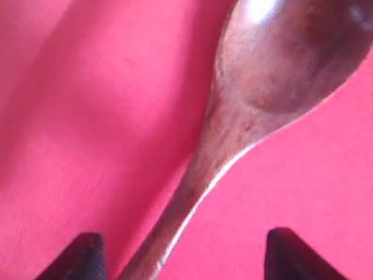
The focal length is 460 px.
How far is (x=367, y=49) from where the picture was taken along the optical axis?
138mm

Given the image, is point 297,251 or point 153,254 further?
point 153,254

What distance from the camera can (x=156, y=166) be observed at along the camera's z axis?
0.15 metres

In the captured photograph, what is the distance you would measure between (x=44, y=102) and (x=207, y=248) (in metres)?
0.07

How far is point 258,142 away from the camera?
0.468ft

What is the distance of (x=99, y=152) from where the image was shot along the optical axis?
0.15 m

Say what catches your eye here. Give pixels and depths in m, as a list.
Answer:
- brown wooden spoon (294, 32): 0.139 m

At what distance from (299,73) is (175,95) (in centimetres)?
3.9

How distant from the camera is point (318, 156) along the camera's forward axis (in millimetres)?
155

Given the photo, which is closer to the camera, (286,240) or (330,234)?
(286,240)

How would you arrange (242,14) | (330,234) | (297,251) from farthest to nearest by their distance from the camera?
(330,234)
(242,14)
(297,251)

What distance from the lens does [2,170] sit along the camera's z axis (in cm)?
14.9

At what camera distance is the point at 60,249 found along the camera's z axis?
152 mm

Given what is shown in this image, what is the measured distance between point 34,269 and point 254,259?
0.07 m

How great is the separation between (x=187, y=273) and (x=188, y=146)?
1.72 inches

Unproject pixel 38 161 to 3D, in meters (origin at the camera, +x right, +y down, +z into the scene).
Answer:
(-0.047, 0.007, 0.149)

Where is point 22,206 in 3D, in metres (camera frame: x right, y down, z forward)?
(-0.053, 0.022, 0.150)

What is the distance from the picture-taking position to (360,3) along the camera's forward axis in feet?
0.45
